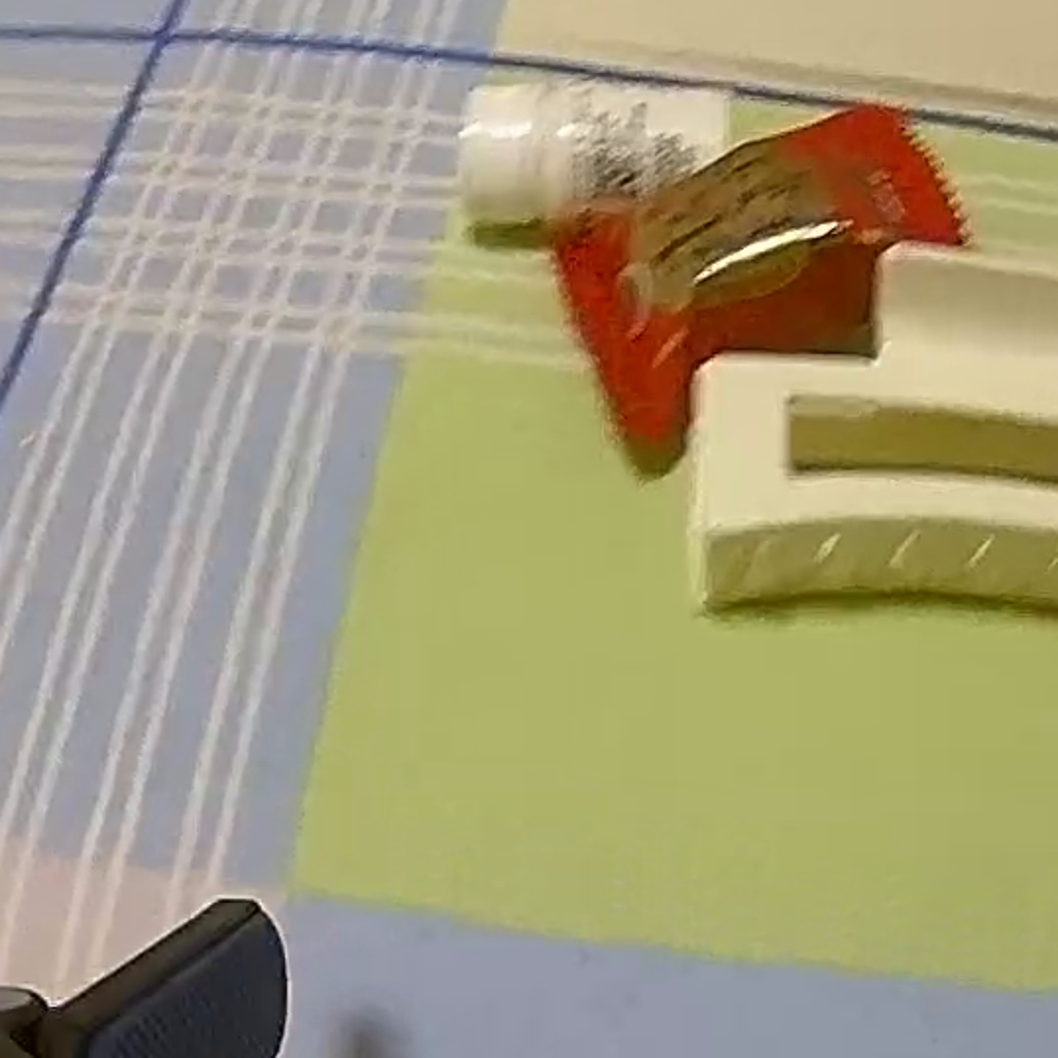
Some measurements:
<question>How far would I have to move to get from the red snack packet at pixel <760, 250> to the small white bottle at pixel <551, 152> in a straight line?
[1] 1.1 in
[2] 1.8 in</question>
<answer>[2] 1.8 in</answer>
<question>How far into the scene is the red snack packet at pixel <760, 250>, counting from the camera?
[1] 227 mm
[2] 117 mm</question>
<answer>[1] 227 mm</answer>
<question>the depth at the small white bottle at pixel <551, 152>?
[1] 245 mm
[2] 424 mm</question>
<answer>[1] 245 mm</answer>
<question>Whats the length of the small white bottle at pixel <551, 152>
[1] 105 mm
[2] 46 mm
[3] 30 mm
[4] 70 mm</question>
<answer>[2] 46 mm</answer>
